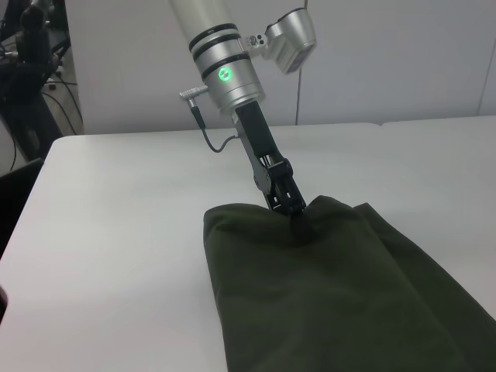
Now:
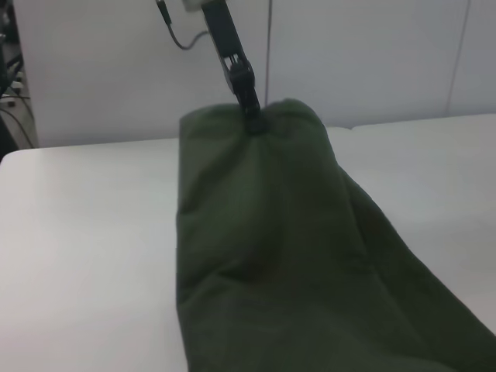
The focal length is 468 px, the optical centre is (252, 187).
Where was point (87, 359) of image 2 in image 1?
[129, 330]
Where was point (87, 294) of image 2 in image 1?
[129, 273]
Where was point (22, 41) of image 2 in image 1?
[72, 35]
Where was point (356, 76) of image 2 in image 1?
[387, 73]
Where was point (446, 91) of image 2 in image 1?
[478, 91]
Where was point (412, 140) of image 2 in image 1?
[440, 139]
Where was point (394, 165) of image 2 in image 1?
[420, 164]
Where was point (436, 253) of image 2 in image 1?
[453, 252]
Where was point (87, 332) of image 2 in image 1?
[129, 307]
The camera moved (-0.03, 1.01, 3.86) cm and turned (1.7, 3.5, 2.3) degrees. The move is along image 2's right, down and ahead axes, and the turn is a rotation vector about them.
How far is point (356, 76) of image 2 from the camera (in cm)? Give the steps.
Match in image 1: (387, 73)
Lens distortion: small
With the camera's turn undone = (387, 73) rotated by (-1.7, -3.5, -2.3) degrees = (351, 85)
Disparity in y = 85 - 76 = 9 px, too small to triangulate
Estimated depth ≈ 90.0 cm
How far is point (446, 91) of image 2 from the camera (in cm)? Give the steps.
Match in image 1: (478, 91)
Lens distortion: small
With the camera's turn undone = (478, 91) rotated by (-1.7, -3.5, -2.3) degrees = (439, 100)
Disparity in y = 100 - 91 = 9 px, too small to triangulate
Estimated depth ≈ 96.1 cm
